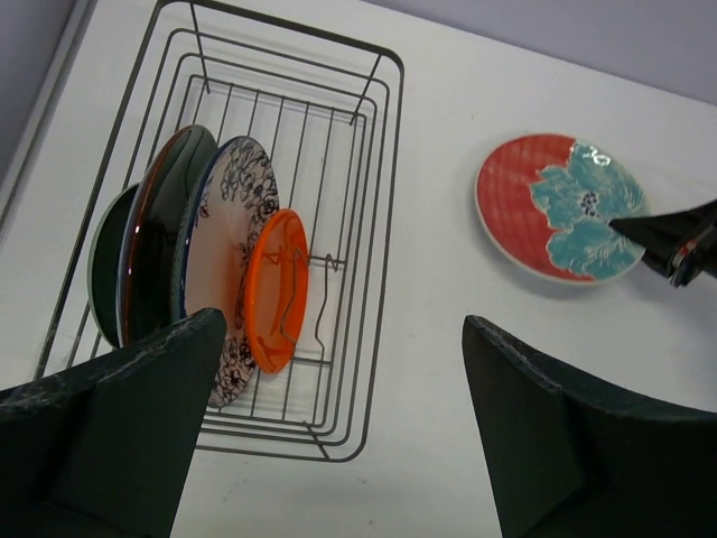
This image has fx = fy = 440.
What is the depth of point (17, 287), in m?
0.423
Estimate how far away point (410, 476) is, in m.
0.457
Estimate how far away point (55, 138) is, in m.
0.469
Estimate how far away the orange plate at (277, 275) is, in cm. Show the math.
Real span: about 14.0 cm
Opposite edges: (266, 371), (285, 209)
Apparent span = sqrt((285 - 266)^2 + (371 - 209)^2) = 163 px
Depth = focal length * real span / apparent span = 440 * 14.0 / 163 = 37.8 cm
